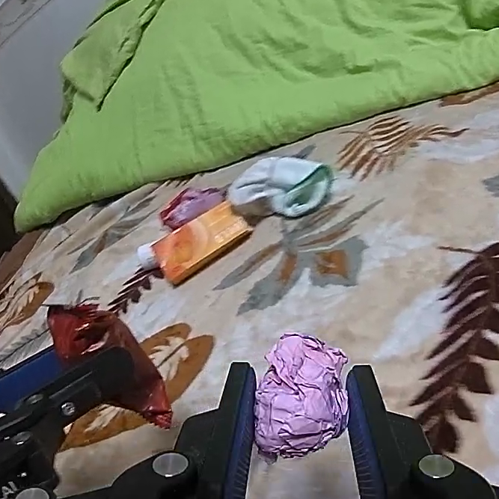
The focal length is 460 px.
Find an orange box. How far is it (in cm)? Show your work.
Pixel: (182, 252)
Edges: (160, 266), (241, 217)
Size in pixels = √((241 − 160)² + (266 − 217)²) = 95 px
Physical size ≈ 9.9 cm
Distance from the camera = focal length × physical size ÷ size in pixels = 460 × 9.9 ÷ 95 = 47.9 cm
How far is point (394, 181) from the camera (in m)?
0.43
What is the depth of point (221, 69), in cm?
68.8
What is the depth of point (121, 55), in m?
0.73
